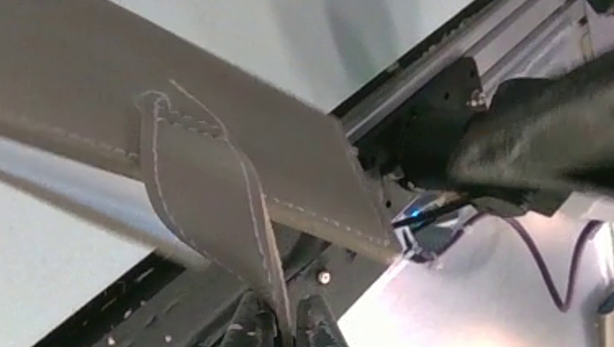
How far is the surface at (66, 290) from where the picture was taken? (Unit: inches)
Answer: 15.0 inches.
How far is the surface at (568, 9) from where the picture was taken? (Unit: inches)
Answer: 28.4 inches.
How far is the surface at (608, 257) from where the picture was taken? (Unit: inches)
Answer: 33.6 inches.
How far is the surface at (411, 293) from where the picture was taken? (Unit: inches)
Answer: 23.2 inches.
